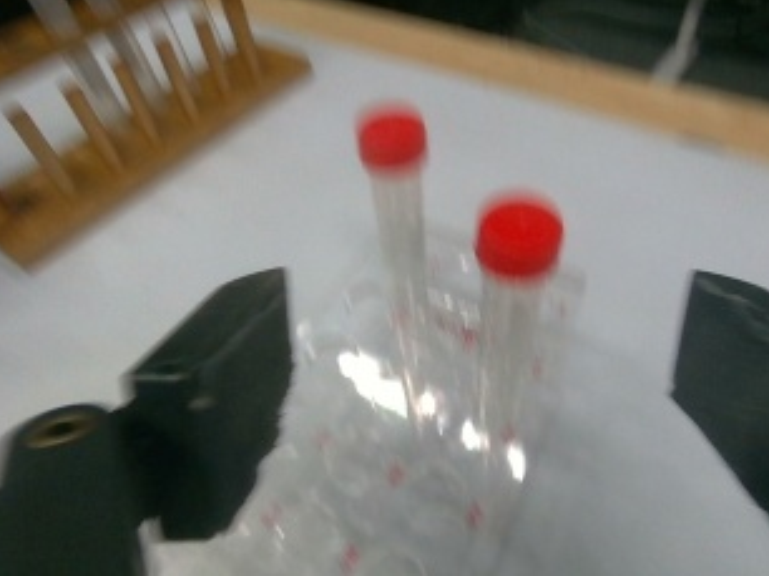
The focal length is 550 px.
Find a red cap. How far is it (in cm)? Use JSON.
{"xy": [521, 227], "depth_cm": 13.1}
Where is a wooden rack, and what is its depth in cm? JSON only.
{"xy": [28, 215], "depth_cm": 31.1}
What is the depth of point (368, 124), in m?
0.16
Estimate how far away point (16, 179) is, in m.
0.33
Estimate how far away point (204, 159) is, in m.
0.36
